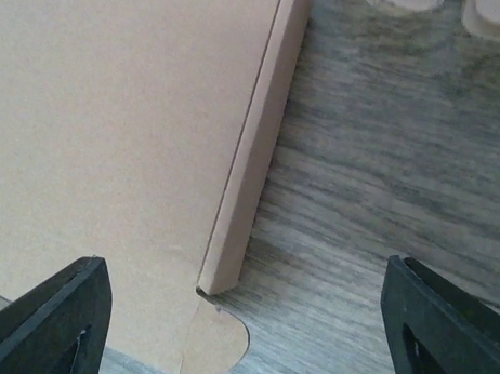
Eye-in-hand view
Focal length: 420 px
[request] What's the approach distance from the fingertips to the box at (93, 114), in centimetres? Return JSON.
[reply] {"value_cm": 10.3}
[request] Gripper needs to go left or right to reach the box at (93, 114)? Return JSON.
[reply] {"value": "left"}
